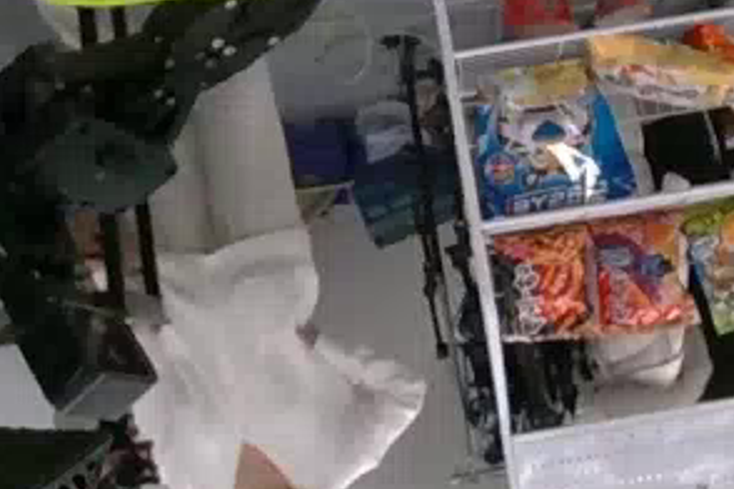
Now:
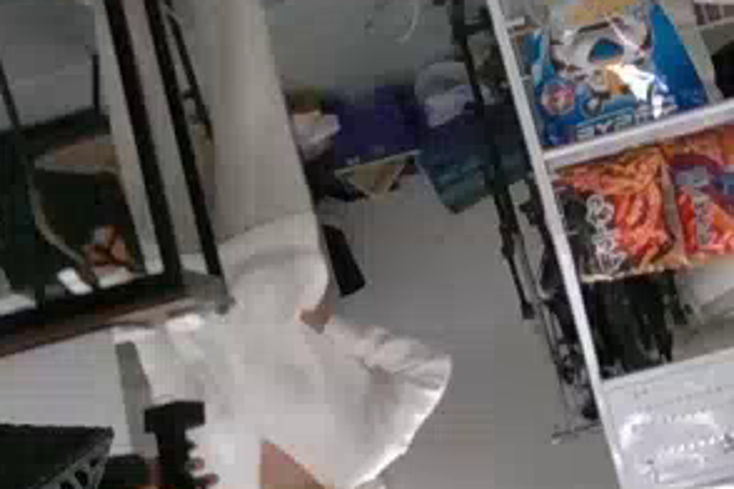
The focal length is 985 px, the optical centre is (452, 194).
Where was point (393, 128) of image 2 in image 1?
[331, 159]
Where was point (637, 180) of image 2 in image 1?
[564, 254]
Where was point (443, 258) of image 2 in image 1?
[364, 289]
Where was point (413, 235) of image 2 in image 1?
[337, 264]
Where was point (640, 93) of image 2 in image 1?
[575, 174]
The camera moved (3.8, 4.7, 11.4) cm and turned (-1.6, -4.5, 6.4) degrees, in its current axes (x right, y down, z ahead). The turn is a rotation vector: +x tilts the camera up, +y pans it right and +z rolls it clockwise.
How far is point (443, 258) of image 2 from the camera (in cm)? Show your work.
Match in image 1: (364, 289)
Lens distortion: small
With the camera's turn undone = (364, 289) rotated by (1.6, 4.5, -6.4) degrees = (451, 266)
Parallax in x = 451 - 443 = 8 px, too small to triangulate
Estimated depth ≈ 457.3 cm
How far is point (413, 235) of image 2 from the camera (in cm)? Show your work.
Match in image 1: (337, 264)
Lens distortion: small
With the camera's turn undone = (337, 264) rotated by (1.6, 4.5, -6.4) degrees = (422, 244)
Parallax in x = 422 - 413 = 9 px, too small to triangulate
Estimated depth ≈ 458.6 cm
